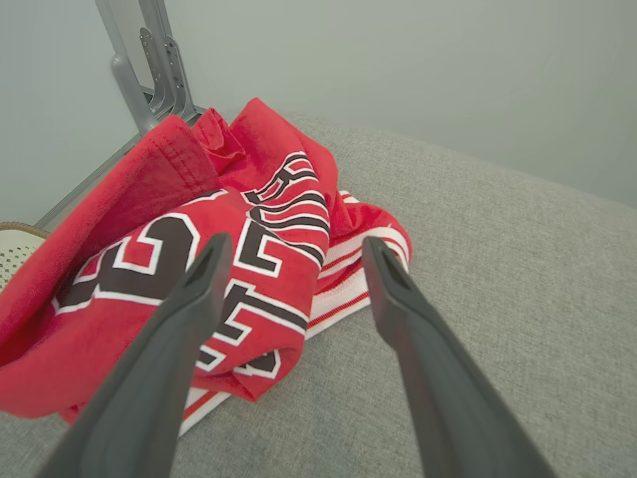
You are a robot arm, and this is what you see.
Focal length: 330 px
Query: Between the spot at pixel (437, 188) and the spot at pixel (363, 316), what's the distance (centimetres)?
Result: ~10.7 centimetres
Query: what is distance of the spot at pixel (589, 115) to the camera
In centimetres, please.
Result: The spot at pixel (589, 115) sits about 45.3 centimetres away.
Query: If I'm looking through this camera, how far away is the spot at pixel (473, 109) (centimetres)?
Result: Close to 50.1 centimetres.
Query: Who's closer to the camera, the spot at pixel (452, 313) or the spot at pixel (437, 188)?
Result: The spot at pixel (452, 313) is the nearer one.
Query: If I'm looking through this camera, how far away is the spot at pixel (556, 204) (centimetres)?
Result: The camera is 22.3 centimetres from the spot at pixel (556, 204).
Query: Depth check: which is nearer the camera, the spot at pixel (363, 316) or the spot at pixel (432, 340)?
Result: It looks like the spot at pixel (432, 340) is nearer.
